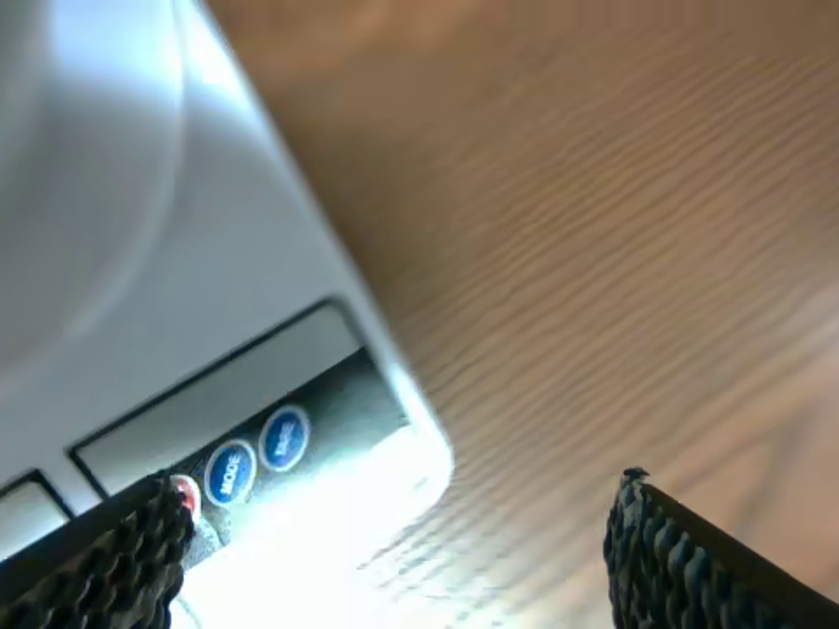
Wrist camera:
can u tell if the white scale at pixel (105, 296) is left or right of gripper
With the gripper as reference, the white scale sits to the left.
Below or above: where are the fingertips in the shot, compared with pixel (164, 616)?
In the shot, the fingertips are above pixel (164, 616).
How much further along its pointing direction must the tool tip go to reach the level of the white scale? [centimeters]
Moving straight along its axis, the tool tip reaches the level of the white scale after 3.5 centimeters.
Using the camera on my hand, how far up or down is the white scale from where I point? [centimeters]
Measured in the wrist cam image, the white scale's vertical distance from the end effector's aim line is 2.5 centimeters up.
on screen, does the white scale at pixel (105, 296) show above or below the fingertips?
In the picture, the white scale at pixel (105, 296) is above the fingertips.
